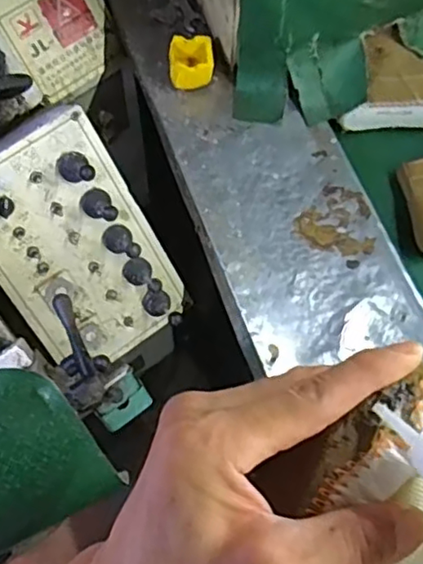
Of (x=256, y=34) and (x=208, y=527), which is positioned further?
(x=256, y=34)

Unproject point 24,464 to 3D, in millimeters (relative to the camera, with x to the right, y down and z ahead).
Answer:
(-152, 149, 498)

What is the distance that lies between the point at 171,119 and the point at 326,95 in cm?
22.8

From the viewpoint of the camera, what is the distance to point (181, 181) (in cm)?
92.3

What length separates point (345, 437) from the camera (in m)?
0.25

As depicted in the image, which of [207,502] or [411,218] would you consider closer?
[207,502]

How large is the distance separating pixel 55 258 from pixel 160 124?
256 mm

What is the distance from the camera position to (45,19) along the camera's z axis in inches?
38.74

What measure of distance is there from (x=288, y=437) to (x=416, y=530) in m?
0.06

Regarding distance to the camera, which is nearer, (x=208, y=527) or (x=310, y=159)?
(x=208, y=527)

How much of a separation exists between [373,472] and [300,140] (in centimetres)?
73.5

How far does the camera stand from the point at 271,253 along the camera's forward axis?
88.1cm

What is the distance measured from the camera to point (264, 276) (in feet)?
2.86

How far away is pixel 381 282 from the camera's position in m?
0.86

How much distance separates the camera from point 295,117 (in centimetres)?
93.4

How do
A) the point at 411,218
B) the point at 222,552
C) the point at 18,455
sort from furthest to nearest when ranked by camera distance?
1. the point at 411,218
2. the point at 18,455
3. the point at 222,552

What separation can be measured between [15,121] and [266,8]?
1.394 ft

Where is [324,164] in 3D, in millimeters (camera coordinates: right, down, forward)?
(159, -168, 915)

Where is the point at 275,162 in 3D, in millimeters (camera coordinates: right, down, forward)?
(91, -174, 919)

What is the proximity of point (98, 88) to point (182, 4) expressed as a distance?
0.640 ft

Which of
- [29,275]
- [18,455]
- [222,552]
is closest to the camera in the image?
[222,552]

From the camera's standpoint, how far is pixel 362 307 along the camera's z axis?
854mm

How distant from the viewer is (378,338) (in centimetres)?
84.3
